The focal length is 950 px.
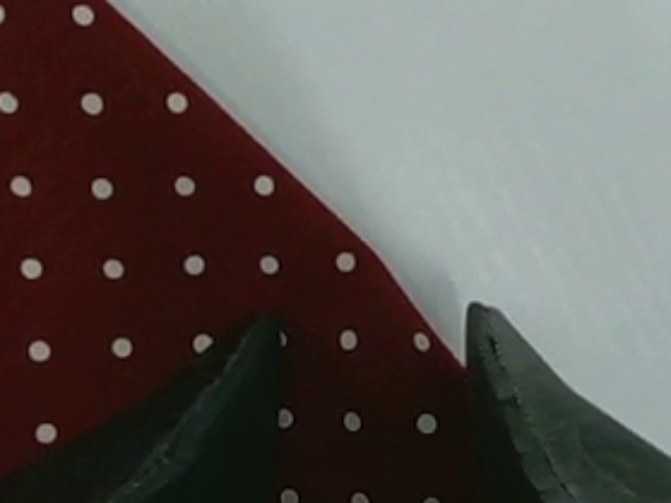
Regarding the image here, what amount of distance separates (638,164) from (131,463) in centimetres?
11.3

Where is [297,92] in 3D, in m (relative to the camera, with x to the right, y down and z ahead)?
(-0.006, -0.026, 0.154)

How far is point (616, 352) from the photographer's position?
0.17 metres

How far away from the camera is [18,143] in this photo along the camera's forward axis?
0.14 m

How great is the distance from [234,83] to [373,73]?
0.02 meters

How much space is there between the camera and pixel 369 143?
0.16 m

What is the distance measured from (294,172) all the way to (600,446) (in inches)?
3.09

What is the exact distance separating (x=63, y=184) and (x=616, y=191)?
0.09 metres

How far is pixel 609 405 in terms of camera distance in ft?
0.55

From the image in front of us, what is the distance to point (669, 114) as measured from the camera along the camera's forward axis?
6.65 inches

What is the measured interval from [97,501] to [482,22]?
0.11m

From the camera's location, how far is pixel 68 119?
14.6 centimetres

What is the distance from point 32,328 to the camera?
0.15 m

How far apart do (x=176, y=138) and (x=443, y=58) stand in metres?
0.05

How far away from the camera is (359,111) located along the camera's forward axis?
15.6 centimetres

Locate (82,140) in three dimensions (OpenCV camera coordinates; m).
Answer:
(-0.038, -0.017, 0.147)

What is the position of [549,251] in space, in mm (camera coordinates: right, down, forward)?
(37, 0, 164)

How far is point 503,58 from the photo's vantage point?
6.36 inches
